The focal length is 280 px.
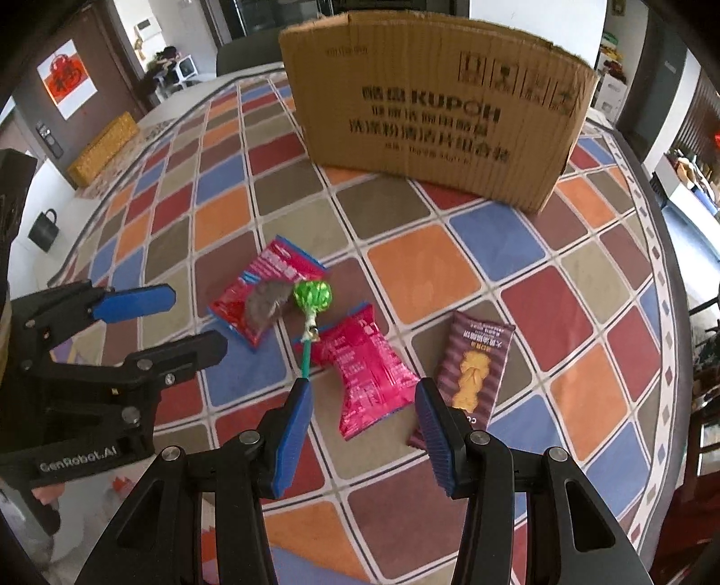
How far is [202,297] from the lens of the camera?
21.0 centimetres

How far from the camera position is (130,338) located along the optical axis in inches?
8.00

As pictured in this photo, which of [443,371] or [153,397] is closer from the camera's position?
[153,397]

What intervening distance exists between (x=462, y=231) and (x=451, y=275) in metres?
0.044

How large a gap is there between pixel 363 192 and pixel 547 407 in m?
0.229

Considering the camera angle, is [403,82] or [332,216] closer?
[403,82]

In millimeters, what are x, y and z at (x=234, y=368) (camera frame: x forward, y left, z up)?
(182, 93, -42)

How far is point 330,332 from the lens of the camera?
0.544 ft

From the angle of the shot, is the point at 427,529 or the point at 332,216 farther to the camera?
the point at 332,216

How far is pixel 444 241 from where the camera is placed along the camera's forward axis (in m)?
0.206

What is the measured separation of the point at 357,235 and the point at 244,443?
0.584 ft

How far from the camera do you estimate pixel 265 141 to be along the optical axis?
0.977 feet

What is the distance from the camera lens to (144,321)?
0.208m

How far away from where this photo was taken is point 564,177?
0.752ft

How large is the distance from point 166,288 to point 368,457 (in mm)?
165

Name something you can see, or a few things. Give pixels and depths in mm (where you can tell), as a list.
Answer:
- yellow bench (104, 149)
- brown biscuit packet (476, 365): 157 mm
- pink packet (367, 368): 145 mm
- green lollipop (312, 295): 174 mm
- dark bag (45, 227)
- cardboard box (431, 99): 148 mm

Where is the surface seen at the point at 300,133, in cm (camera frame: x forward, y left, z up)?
(29.5, 8.1, 22.4)

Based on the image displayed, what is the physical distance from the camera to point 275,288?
0.187 m
